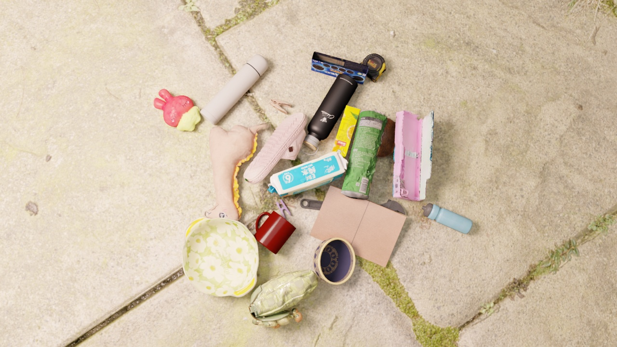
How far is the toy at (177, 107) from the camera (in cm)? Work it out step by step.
Edge pixels: (154, 99), (199, 121)
Physical size ≈ 13.4 cm
Size in the image = √((199 − 154)² + (121 − 99)²) = 50 px
Focal length ≈ 440 px
Distance from the camera = focal length × physical size ÷ size in the image = 440 × 13.4 ÷ 50 = 117.9 cm
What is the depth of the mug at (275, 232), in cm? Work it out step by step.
Edge pixels: (256, 218), (286, 241)
Physical size ≈ 9.4 cm
Size in the image = √((286 − 256)² + (241 − 218)²) = 38 px
Distance from the camera = focal length × physical size ÷ size in the image = 440 × 9.4 ÷ 38 = 108.8 cm
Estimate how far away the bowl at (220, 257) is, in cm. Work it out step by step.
Edge pixels: (220, 218), (220, 296)
Physical size ≈ 19.4 cm
Size in the image = 296 − 218 = 78 px
Distance from the camera = focal length × physical size ÷ size in the image = 440 × 19.4 ÷ 78 = 109.4 cm
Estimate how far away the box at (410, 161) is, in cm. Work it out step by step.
Edge pixels: (414, 114), (410, 200)
Physical size ≈ 21.9 cm
Size in the image = √((414 − 410)² + (200 − 114)²) = 86 px
Distance from the camera = focal length × physical size ÷ size in the image = 440 × 21.9 ÷ 86 = 112.0 cm
